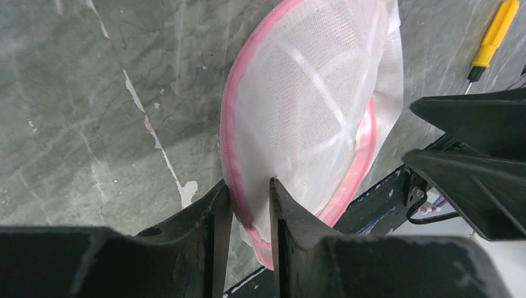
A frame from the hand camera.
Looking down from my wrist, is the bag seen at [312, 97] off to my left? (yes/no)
no
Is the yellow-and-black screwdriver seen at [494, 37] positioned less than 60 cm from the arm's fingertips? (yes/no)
yes
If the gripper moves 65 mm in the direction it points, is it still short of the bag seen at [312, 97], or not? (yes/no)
no
